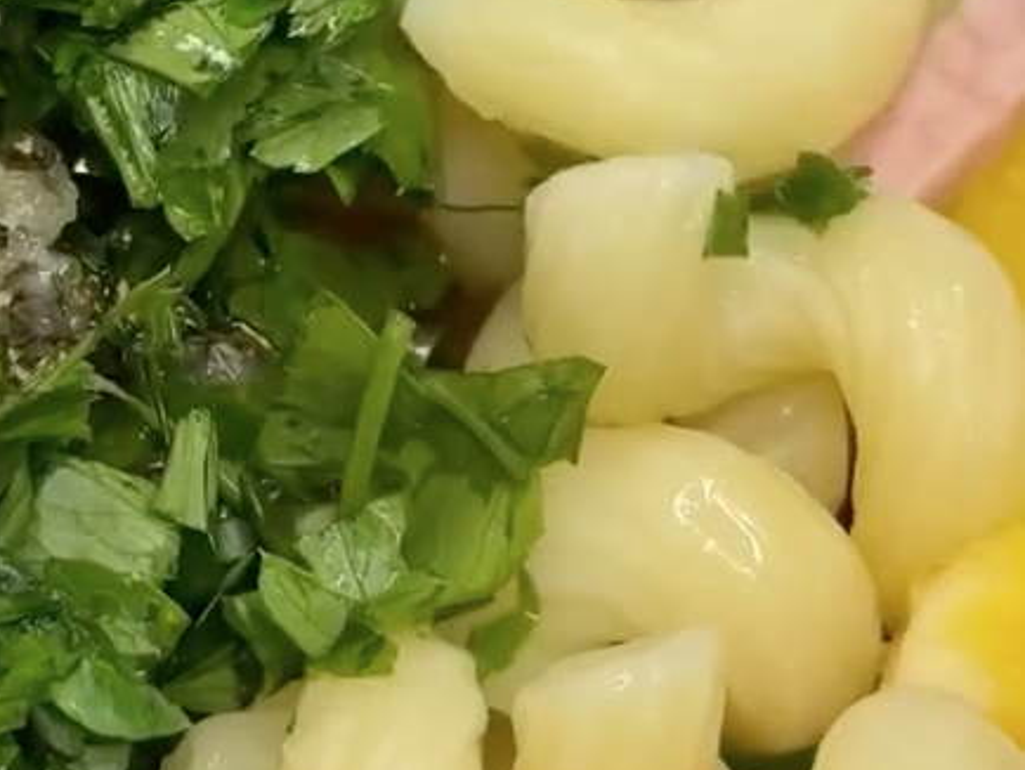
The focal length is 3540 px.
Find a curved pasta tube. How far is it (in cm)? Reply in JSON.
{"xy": [735, 38], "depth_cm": 20.9}
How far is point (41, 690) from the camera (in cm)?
19.2
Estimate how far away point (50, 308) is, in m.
0.207
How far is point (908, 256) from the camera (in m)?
0.203
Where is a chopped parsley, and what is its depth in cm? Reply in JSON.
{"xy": [787, 201], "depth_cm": 20.8}
